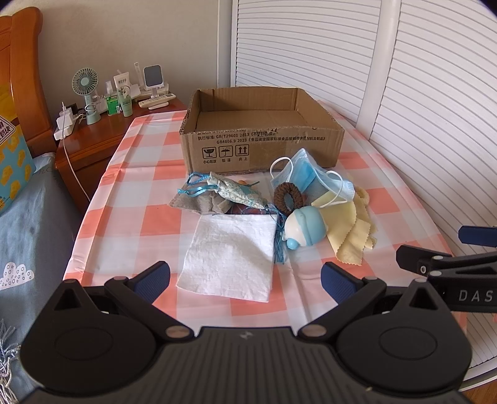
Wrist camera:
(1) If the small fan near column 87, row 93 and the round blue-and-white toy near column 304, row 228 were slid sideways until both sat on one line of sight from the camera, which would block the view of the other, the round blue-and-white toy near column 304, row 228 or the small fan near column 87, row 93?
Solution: The round blue-and-white toy.
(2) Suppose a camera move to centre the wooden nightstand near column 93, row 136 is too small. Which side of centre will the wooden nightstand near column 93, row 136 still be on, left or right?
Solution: Left.
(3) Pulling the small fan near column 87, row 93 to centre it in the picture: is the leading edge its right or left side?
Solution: Right.
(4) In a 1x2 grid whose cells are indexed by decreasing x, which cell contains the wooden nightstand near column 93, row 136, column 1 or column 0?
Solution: Column 1.
